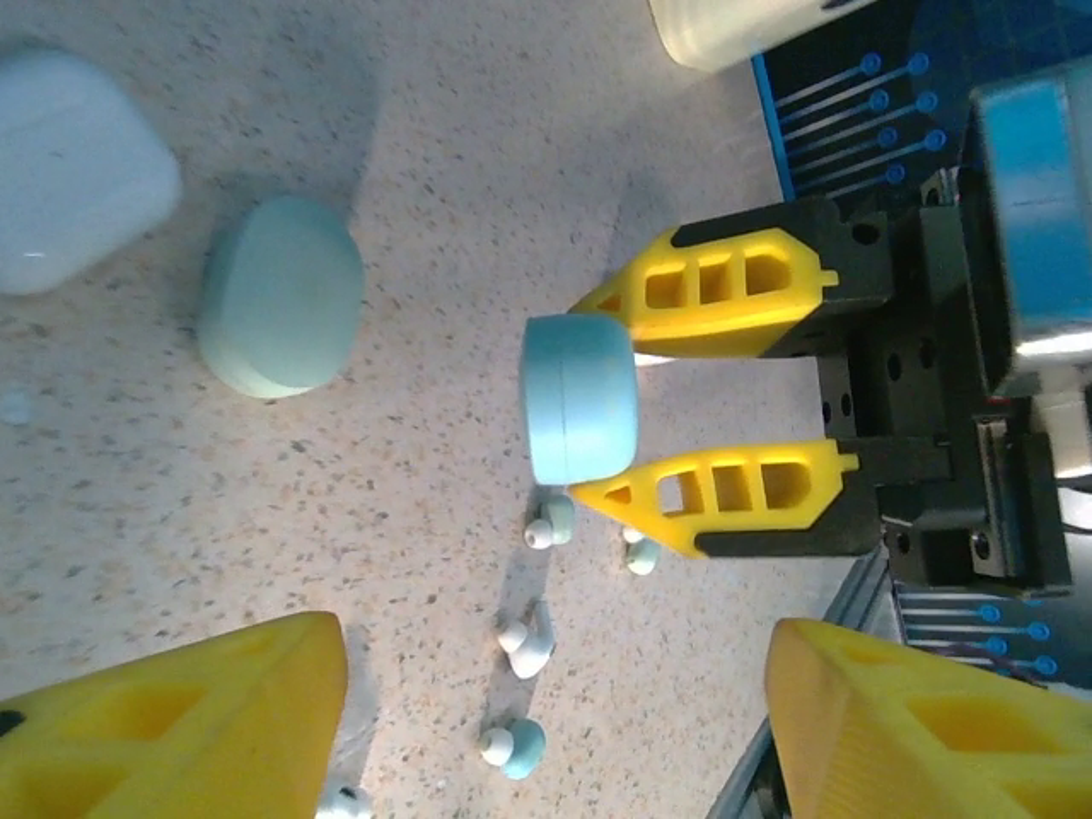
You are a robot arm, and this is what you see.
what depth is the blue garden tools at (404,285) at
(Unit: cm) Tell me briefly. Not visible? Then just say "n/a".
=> n/a
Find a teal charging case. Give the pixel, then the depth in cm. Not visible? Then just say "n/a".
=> (580,401), 14.3 centimetres
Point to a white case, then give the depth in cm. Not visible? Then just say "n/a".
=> (77,168), 15.4 centimetres
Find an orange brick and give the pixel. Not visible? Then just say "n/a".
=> n/a
